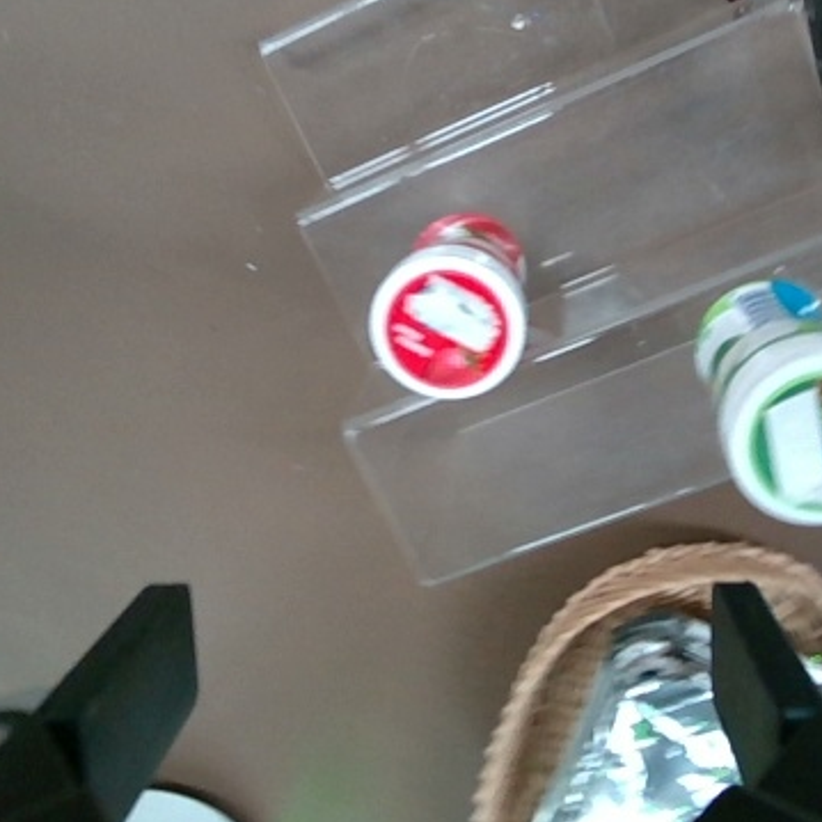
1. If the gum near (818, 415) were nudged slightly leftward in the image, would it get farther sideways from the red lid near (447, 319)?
no
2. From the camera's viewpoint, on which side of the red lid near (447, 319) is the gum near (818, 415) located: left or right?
right
